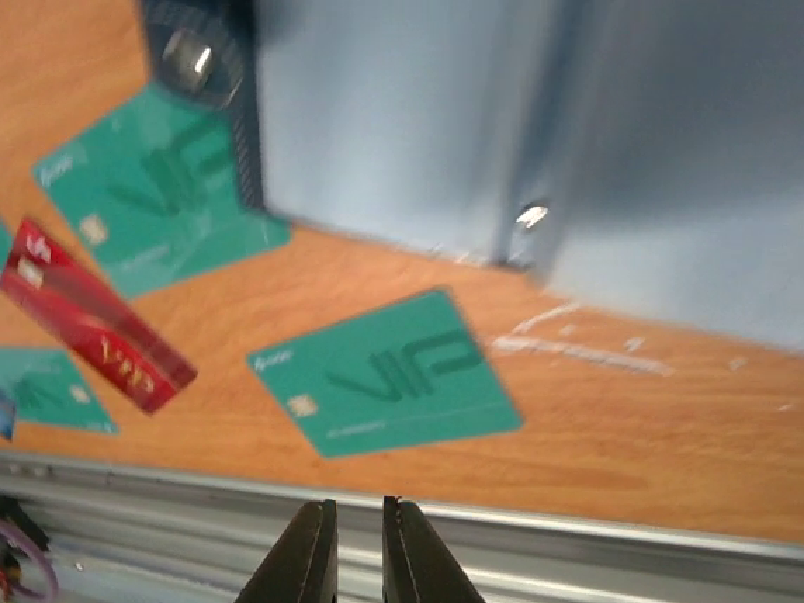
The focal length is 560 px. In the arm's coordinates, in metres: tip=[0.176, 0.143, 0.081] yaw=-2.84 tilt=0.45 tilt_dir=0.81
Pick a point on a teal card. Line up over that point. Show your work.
Teal card: pixel (398, 375)
Going straight down, the gripper lands at: (469, 299)
Offset right in the image ≈ -0.019 m
Offset up in the image ≈ -0.034 m
Image right, in the arm's axes = (cos(yaw), sin(yaw)) = (cos(-2.84), sin(-2.84)) = (-0.955, -0.297)
Image up, in the arm's axes = (-sin(yaw), cos(yaw)) = (0.297, -0.955)
Move = offset right × image right + offset up × image up = -0.019 × (-0.955, -0.297) + (-0.034) × (0.297, -0.955) = (0.008, 0.038) m
Target = tip + move = (0.176, 0.143) + (0.008, 0.038) = (0.184, 0.181) m
Length of the move = √(0.008² + 0.038²) = 0.039 m
Lined up already (within 0.02 m)? 0.039 ≥ 0.02, so no
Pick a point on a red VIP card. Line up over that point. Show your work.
Red VIP card: pixel (45, 281)
Going straight down, the gripper lands at: (469, 299)
Offset right in the image ≈ -0.167 m
Offset up in the image ≈ -0.033 m (measured parallel to the ground, though from here the point appears above the landing spot)
Image right, in the arm's axes = (cos(yaw), sin(yaw)) = (cos(-2.84), sin(-2.84)) = (-0.955, -0.297)
Image up, in the arm's axes = (-sin(yaw), cos(yaw)) = (0.297, -0.955)
Move = offset right × image right + offset up × image up = -0.167 × (-0.955, -0.297) + (-0.033) × (0.297, -0.955) = (0.150, 0.081) m
Target = tip + move = (0.176, 0.143) + (0.150, 0.081) = (0.326, 0.224) m
Length of the move = √(0.150² + 0.081²) = 0.170 m
Lined up already (within 0.02 m)? 0.170 ≥ 0.02, so no
